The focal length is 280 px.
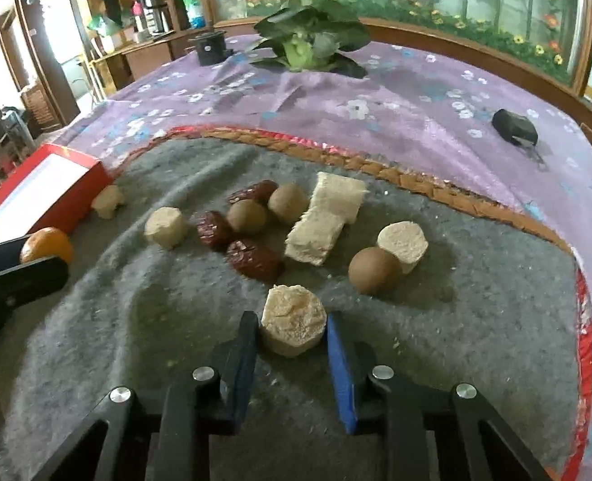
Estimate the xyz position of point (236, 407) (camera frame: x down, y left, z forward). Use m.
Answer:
(0.047, 0.017, 0.068)

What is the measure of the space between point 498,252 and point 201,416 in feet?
0.581

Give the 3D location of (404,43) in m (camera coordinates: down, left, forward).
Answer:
(-0.814, -0.452, 0.870)

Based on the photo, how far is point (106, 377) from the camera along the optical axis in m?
0.109

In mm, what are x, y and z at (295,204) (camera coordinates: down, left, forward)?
(-20, 0, 153)

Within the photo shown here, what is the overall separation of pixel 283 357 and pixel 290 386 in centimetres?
1.5

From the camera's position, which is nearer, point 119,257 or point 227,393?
point 227,393

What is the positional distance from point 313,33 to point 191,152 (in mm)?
226

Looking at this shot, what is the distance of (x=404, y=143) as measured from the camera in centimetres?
21.5

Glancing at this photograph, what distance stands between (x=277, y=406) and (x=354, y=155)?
0.169 metres

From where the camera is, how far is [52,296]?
0.450ft

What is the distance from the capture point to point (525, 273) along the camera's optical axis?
0.425ft

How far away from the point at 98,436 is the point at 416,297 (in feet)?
0.477

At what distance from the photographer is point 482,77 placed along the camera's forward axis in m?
0.368

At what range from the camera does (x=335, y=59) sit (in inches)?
12.70

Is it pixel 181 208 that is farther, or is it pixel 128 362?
pixel 181 208

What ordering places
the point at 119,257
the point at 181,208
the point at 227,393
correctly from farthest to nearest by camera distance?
1. the point at 181,208
2. the point at 119,257
3. the point at 227,393

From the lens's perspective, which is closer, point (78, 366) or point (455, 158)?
point (78, 366)

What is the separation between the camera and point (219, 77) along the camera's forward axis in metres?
0.366

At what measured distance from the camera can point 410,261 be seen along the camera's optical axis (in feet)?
0.432

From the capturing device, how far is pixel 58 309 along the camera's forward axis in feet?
0.431

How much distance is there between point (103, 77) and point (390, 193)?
2.337 metres

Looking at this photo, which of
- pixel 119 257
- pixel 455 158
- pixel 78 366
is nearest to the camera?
pixel 78 366
